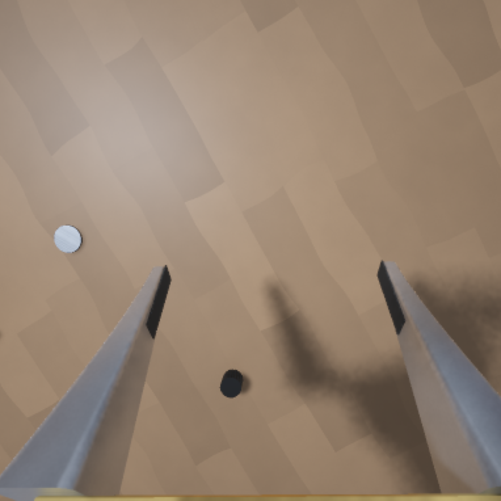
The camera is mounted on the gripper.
[request] what is distance of the coin at (68, 239) to the camera
Answer in cm.
[reply] ~23.5 cm
[request] Nearest to the fingers out of the cap at (231, 383) and the spot at (470, 176)?
[reply] The cap at (231, 383)
[request] If the hand keeps moving straight where it points, how far until the fingertips are level with the spot at (32, 54) (cm)?
[reply] ~15.7 cm
[request] Sideways move to line up with the coin at (68, 239), please. Answer in cm.
[reply] Left by 14.7 cm
[request] How far is the spot at (32, 54) laterally from where the fingertips are (cm)?
[reply] Left by 16.6 cm
